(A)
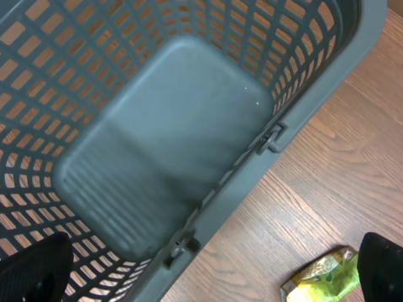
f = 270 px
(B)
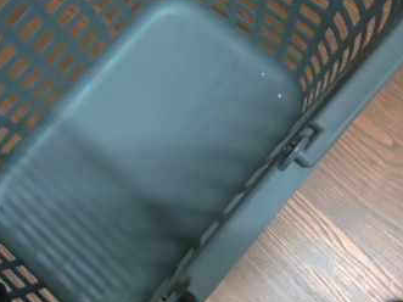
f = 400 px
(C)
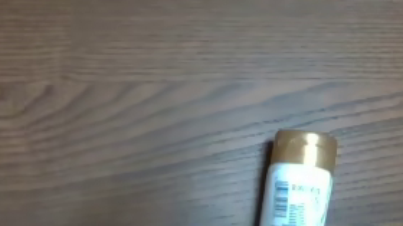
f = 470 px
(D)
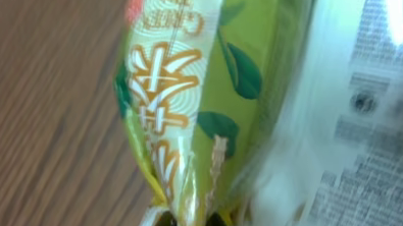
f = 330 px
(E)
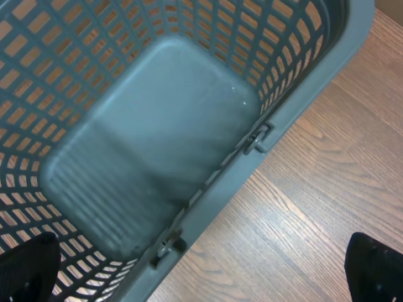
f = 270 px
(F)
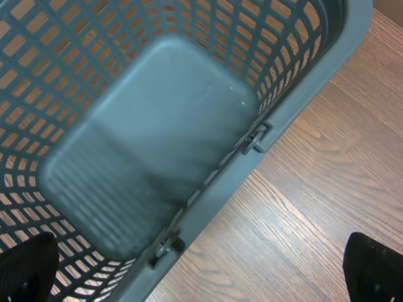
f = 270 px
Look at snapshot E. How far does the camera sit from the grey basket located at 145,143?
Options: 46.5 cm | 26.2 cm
46.5 cm
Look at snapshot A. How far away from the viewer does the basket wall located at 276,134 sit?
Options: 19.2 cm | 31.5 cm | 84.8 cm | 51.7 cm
19.2 cm
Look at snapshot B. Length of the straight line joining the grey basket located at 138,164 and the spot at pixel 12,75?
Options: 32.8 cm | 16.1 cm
16.1 cm
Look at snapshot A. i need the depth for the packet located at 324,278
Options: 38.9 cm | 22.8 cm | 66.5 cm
38.9 cm
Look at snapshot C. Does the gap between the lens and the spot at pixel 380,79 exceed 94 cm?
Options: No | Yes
No
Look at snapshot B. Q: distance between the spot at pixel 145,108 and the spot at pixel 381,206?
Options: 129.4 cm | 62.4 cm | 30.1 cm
30.1 cm
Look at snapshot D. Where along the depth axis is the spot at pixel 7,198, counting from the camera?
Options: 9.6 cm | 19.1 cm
19.1 cm
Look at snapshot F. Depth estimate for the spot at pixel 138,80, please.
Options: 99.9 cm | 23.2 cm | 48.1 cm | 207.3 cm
48.1 cm
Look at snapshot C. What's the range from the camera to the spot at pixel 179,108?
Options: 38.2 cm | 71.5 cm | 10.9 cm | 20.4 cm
38.2 cm
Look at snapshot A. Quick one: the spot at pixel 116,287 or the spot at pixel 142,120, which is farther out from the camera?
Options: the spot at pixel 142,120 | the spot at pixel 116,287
the spot at pixel 142,120
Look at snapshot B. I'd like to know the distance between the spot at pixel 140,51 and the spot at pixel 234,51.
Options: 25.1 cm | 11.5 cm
11.5 cm
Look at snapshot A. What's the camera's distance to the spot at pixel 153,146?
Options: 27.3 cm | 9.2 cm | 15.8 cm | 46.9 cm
46.9 cm
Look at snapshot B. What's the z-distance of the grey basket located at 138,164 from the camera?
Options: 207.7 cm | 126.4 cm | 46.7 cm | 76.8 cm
46.7 cm
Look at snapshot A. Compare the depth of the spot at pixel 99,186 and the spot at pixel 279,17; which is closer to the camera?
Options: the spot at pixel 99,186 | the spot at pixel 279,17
the spot at pixel 279,17
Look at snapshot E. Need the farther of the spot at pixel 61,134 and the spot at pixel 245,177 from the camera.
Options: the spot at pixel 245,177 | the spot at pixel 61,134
the spot at pixel 61,134
